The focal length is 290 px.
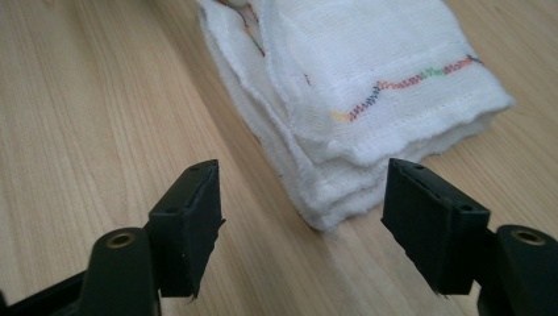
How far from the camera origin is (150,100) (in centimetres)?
14.9

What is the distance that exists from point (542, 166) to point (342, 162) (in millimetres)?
130

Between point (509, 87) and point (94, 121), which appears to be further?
point (509, 87)

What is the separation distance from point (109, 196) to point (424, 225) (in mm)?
125

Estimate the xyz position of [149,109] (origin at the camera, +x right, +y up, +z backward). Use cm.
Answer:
(-6.6, 2.5, -14.7)

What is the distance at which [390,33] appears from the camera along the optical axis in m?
0.152

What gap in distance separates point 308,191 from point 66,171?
110 millimetres

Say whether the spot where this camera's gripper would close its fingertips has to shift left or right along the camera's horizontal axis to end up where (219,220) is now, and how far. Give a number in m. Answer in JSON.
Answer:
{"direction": "left", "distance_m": 0.028}

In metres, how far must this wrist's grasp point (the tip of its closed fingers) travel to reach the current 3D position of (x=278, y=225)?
0.032

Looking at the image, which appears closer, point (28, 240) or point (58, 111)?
point (28, 240)

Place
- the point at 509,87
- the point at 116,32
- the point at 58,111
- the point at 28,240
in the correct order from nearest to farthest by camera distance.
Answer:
1. the point at 28,240
2. the point at 58,111
3. the point at 116,32
4. the point at 509,87

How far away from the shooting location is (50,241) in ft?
0.381

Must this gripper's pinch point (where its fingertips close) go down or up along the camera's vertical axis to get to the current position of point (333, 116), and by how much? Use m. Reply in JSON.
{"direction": "up", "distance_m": 0.026}

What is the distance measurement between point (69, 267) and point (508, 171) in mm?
222

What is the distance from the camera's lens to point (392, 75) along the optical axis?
0.475 ft

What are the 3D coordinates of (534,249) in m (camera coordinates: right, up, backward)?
(0.054, -0.019, -0.059)

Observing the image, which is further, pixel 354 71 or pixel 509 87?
pixel 509 87

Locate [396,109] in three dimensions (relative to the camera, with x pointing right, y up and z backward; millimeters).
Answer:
(58, 23, -140)

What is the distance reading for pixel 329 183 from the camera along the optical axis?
0.418ft

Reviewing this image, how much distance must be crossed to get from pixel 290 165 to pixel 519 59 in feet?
0.636

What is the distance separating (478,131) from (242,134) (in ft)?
0.449

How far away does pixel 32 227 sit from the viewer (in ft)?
0.386

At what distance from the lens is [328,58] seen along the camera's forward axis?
0.147 m

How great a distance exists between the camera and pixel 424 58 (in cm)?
14.9

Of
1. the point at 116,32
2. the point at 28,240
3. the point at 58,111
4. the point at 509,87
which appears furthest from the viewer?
the point at 509,87

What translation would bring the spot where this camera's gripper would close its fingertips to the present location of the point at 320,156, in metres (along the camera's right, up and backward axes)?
(0.009, 0.007, -0.012)

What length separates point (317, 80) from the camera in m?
0.142
